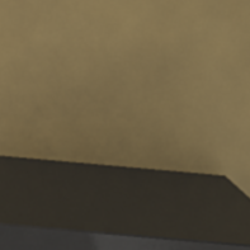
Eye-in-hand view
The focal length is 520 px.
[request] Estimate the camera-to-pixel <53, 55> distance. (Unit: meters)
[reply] 0.301
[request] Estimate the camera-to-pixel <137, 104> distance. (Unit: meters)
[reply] 0.317
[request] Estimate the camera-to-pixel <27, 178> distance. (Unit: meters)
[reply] 0.276
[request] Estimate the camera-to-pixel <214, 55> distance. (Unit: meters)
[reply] 0.318
